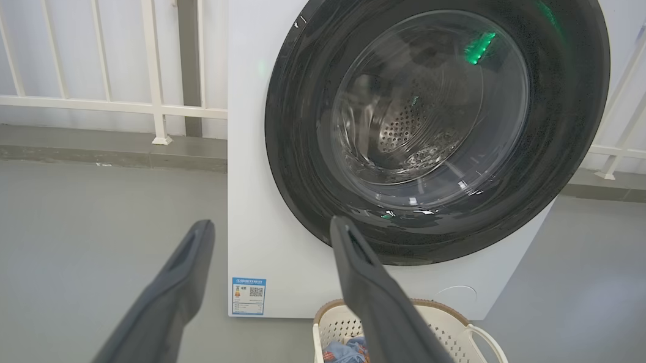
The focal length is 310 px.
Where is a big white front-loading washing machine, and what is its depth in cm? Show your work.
Position in the image: (421, 68)
Endpoints: (229, 139), (591, 140)
Apparent size = √((591 − 229)² + (140 − 139)²) = 362 px
Actual size ≈ 49.8 cm
Distance from the camera = focal length × actual size / apparent size = 310 × 49.8 / 362 = 42.6 cm
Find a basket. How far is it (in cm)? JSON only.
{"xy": [337, 323], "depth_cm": 53.0}
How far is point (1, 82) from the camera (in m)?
1.04
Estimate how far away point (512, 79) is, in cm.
41.1
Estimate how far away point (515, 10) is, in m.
0.35
